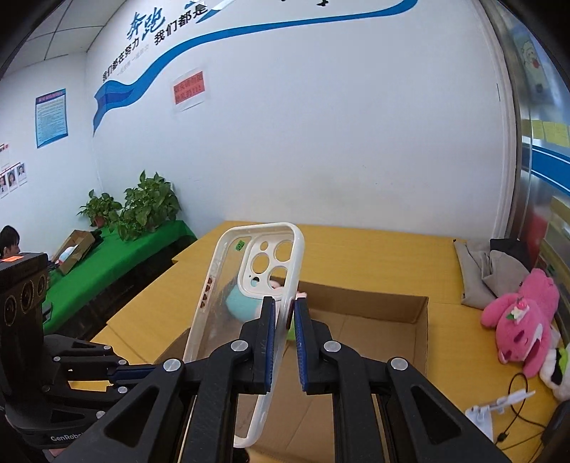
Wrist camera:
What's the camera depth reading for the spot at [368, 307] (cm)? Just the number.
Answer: 43.4
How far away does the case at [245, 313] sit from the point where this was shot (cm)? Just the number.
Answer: 14.2
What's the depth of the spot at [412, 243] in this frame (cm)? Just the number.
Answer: 70.1
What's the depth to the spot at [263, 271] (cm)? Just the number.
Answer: 15.2
